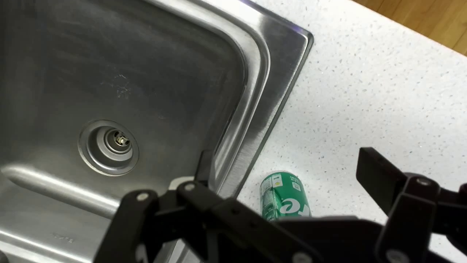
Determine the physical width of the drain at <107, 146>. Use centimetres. 11.0
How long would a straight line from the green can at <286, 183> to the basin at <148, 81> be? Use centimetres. 27.2
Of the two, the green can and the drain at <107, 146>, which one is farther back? drain
